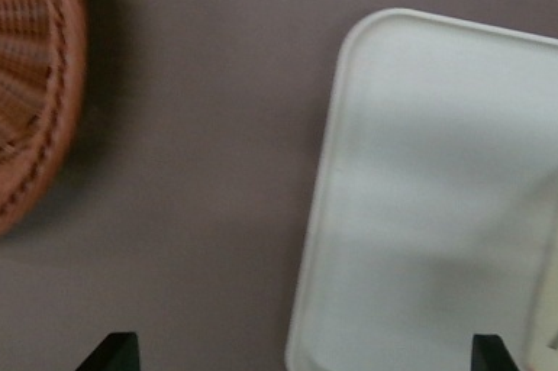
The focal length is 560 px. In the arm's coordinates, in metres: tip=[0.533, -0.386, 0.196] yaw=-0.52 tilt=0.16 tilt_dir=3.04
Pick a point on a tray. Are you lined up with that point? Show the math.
Tray: at (461, 121)
Going straight down, the gripper lands at: (374, 175)
Gap right in the image ≈ 0.053 m
Gap up in the image ≈ 0.035 m
Image right, in the arm's axes = (cos(yaw), sin(yaw)) = (cos(-0.52), sin(-0.52)) = (0.868, -0.497)
Image up, in the arm's axes = (-sin(yaw), cos(yaw)) = (0.497, 0.868)
Move = gap right · image right + gap up · image up = 0.053 · (0.868, -0.497) + 0.035 · (0.497, 0.868) = (0.063, 0.004) m
New position = tip + move = (0.533, -0.386) + (0.063, 0.004) = (0.596, -0.382) m
Distance to move = √(0.063² + 0.004²) = 0.063 m
Lined up (within 0.02 m)? 0.063 ≥ 0.02, so no
